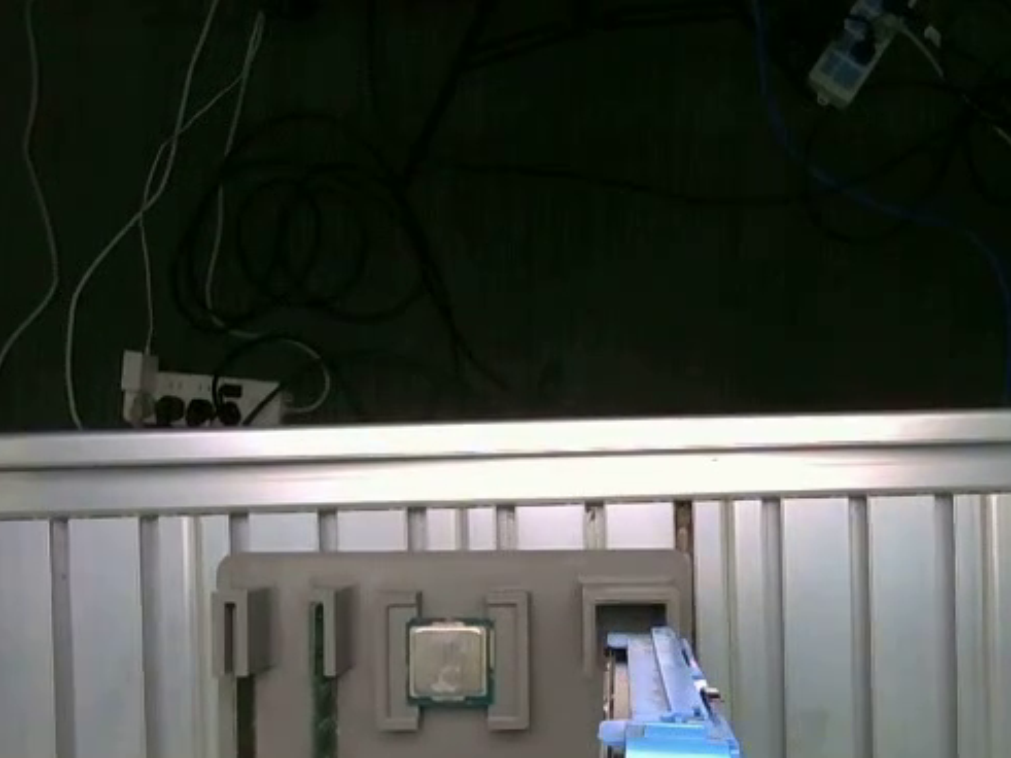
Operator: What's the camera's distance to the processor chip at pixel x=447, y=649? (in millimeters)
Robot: Roughly 344 mm.
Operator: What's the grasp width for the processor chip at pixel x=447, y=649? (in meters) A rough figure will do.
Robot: I'd put it at 0.04 m.
